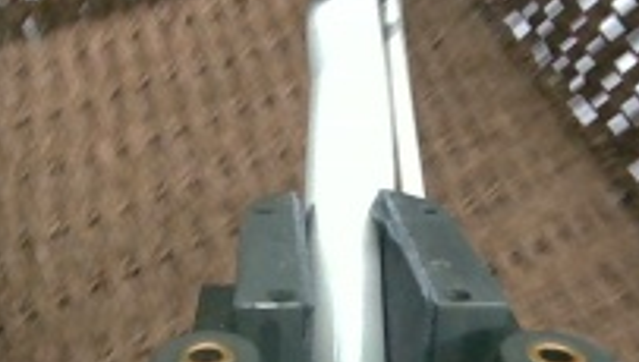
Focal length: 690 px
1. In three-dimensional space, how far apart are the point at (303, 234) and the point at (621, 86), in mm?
Roughly 192 mm in a straight line.
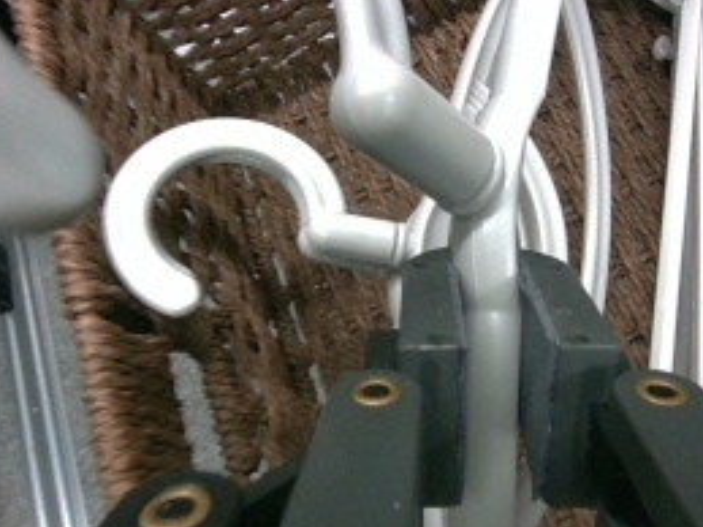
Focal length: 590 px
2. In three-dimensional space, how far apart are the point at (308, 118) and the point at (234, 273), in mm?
Roughly 94 mm in a straight line.
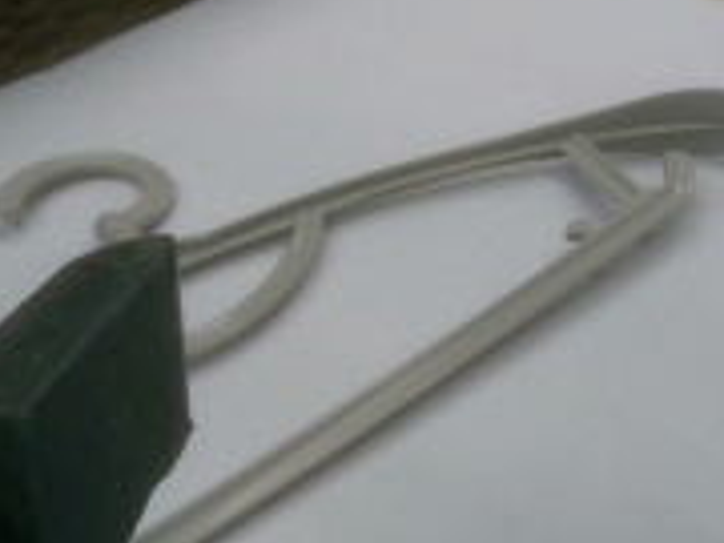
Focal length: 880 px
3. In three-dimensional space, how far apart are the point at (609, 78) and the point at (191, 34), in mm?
Roughly 214 mm in a straight line.
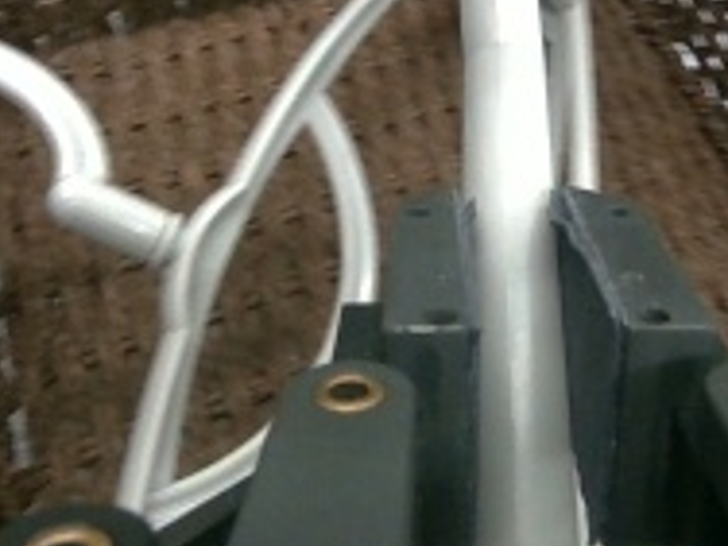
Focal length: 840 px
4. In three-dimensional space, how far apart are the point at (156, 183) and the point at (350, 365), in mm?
Roughly 206 mm in a straight line.
